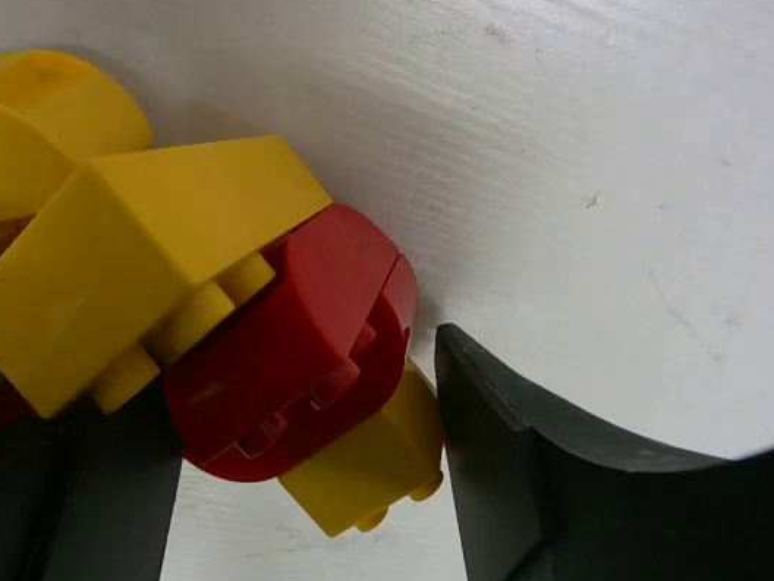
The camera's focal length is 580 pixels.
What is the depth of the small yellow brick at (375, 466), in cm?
12.9
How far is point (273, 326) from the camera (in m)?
0.084
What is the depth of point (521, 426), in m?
0.084
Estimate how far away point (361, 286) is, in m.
0.106
